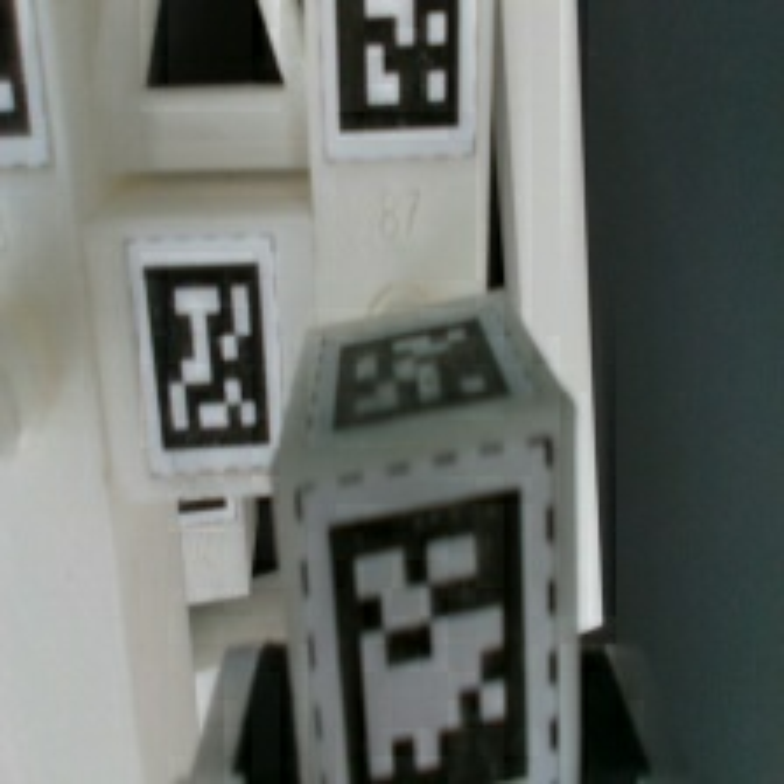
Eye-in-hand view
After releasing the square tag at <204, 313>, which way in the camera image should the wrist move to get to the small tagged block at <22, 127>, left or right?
Left
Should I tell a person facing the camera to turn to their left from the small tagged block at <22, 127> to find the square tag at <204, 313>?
Yes
